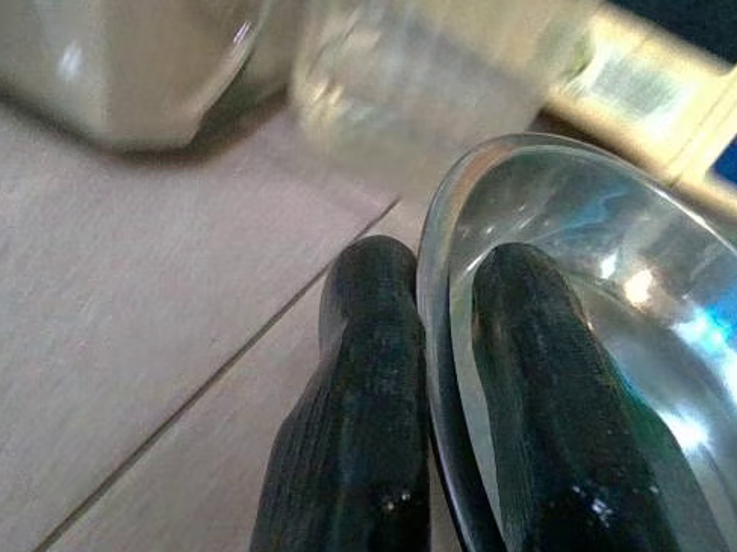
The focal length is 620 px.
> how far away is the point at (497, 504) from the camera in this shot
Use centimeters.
It's roughly 7 cm from the lens.
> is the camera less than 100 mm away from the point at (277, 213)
no
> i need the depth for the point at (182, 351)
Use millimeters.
Approximately 148 mm.
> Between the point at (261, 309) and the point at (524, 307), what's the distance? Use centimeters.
Around 10 cm, point to point.
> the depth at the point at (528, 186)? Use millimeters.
Somewhere near 152 mm.
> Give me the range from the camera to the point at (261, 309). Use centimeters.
About 16 cm.
